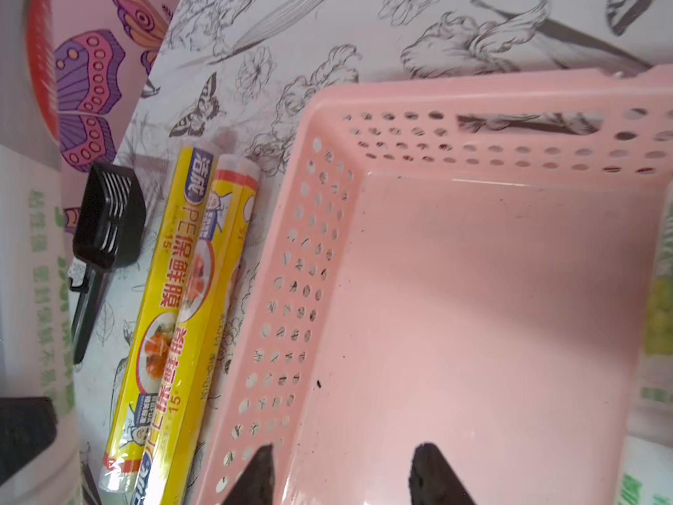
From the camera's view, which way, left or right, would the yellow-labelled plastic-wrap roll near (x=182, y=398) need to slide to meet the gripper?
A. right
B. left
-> A. right
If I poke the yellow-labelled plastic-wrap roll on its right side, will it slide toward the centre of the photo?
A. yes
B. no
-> B. no
